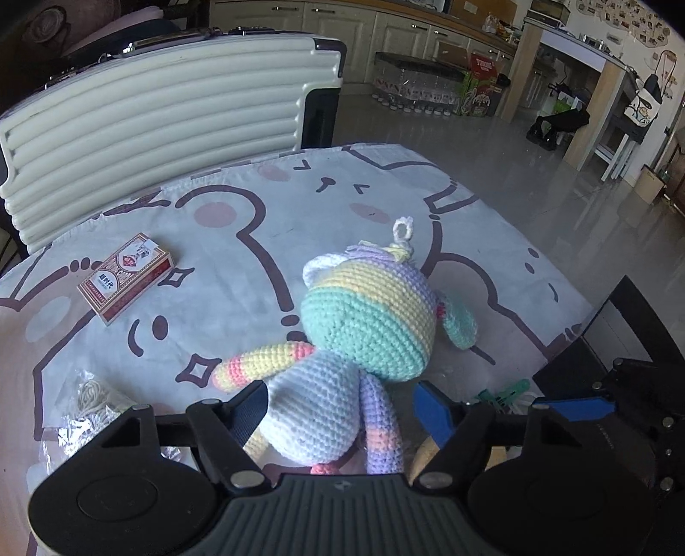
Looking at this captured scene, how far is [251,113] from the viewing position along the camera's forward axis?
0.337 meters

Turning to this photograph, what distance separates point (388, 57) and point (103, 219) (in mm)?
1310

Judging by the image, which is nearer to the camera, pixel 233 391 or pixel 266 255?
pixel 233 391

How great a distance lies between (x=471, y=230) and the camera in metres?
0.365

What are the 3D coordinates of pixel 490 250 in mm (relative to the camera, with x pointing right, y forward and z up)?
(177, 346, 75)

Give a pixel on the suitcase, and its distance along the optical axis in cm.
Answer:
(163, 124), 27.8 cm

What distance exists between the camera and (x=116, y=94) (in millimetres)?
212

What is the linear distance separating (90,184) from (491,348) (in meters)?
0.463

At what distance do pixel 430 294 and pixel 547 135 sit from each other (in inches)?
71.91

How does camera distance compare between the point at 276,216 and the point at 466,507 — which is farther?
the point at 276,216

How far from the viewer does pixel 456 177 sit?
32.51 inches

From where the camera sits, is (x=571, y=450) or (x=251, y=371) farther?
(x=251, y=371)

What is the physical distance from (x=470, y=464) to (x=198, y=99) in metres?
0.405

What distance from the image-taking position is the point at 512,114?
1.456m

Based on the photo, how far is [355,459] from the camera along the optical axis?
19.2 cm

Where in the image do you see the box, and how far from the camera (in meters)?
(126, 276), 0.239 meters

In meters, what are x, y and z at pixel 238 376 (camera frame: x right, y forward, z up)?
(-0.065, 0.195, -0.040)

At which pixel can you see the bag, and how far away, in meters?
(92, 406), 0.160 meters

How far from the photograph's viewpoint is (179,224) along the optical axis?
30.3 cm

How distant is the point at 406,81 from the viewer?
1030 mm
